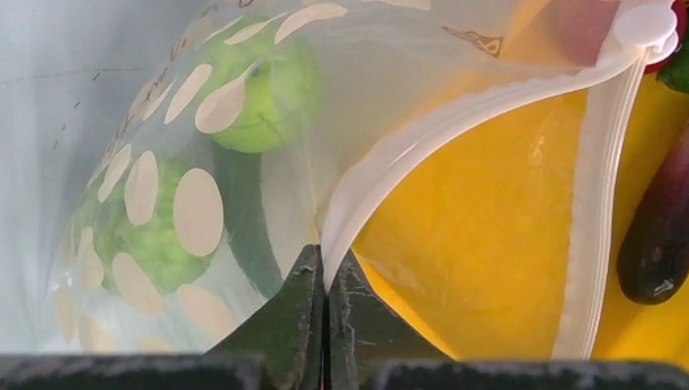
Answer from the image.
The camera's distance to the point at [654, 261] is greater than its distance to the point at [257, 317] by 27.3 centimeters.
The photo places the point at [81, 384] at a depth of 3.3 centimeters.
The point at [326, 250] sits 13.1 centimeters from the camera.
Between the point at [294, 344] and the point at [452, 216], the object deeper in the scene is the point at [452, 216].
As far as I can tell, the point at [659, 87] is 41.3 centimeters from the camera.
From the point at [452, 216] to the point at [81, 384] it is 35.0 centimeters.
